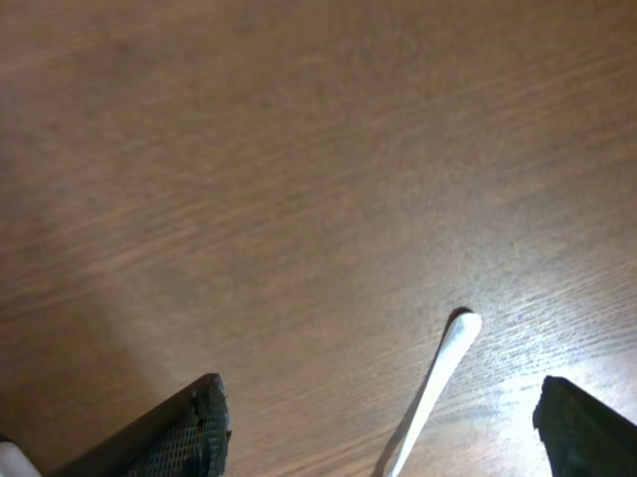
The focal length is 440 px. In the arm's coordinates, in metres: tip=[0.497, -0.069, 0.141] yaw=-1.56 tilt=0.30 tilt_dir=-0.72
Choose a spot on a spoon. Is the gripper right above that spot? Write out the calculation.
Spoon: at (462, 328)
Spot straight below the gripper: (326, 247)
Offset right in the image: about 0.080 m
Offset up in the image: about -0.052 m
Image right, in the arm's axes = (cos(yaw), sin(yaw)) = (cos(-1.56), sin(-1.56)) = (0.011, -1.000)
Image up, in the arm's axes = (-sin(yaw), cos(yaw)) = (1.000, 0.011)
Move = offset right * image right + offset up * image up = 0.080 * (0.011, -1.000) + (-0.052) * (1.000, 0.011) = (-0.051, -0.081) m
Goal = tip + move = (0.497, -0.069) + (-0.051, -0.081) = (0.446, -0.150) m
Distance to move = sqrt((-0.051)^2 + (-0.081)^2) = 0.096 m
Lined up (within 0.02 m)? 0.096 >= 0.02, so no
